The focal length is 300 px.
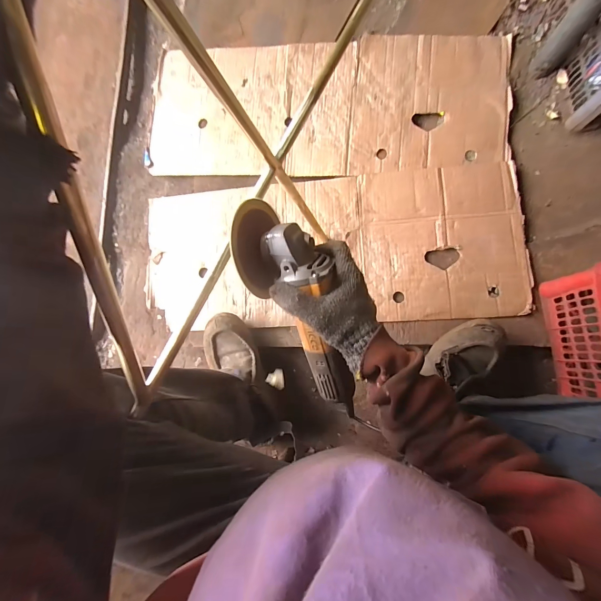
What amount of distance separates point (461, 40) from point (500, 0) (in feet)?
0.369

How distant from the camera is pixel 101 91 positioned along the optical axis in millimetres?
833

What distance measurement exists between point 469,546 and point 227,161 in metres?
0.778

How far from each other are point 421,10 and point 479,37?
0.454 ft

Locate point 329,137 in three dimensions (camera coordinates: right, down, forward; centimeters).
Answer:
(6.7, -37.1, 69.2)

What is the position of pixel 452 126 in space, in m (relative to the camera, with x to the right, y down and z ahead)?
(0.328, -0.377, 0.656)

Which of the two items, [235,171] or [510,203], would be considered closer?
[510,203]

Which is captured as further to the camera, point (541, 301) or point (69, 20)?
point (69, 20)

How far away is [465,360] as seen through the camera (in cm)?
57.5

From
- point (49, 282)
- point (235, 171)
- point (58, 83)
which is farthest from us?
point (58, 83)

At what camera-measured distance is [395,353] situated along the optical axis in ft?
1.109

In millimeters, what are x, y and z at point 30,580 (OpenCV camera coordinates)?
(-144, 149, 162)

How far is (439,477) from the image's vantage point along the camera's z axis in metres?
0.306

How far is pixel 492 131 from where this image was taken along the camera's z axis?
641 millimetres

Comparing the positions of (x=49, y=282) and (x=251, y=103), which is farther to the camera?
(x=251, y=103)

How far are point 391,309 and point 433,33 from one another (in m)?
0.609

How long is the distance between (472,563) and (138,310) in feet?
2.686

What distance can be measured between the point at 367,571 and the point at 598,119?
88.4 cm

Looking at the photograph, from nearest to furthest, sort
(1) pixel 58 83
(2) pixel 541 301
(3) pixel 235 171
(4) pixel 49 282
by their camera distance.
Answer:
1. (4) pixel 49 282
2. (2) pixel 541 301
3. (3) pixel 235 171
4. (1) pixel 58 83

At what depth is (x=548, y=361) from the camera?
0.603 m

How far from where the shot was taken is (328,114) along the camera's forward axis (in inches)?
27.38

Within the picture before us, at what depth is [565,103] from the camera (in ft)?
2.043

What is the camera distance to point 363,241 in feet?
2.196
